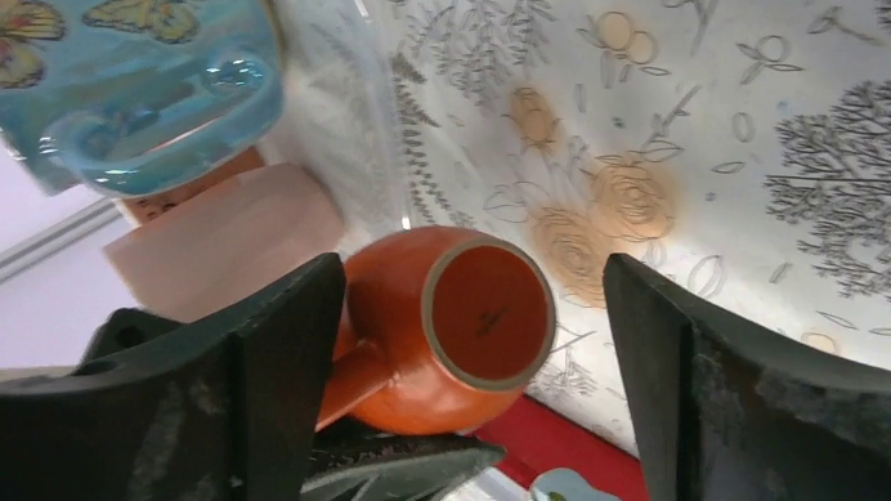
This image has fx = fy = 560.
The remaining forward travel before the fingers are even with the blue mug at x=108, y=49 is 0.097 m.
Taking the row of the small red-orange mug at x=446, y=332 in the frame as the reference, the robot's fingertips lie above it.
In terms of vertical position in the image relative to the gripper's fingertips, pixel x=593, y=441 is further down.
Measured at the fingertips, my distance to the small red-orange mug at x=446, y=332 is 0.021 m.
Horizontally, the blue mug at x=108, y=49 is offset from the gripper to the left.
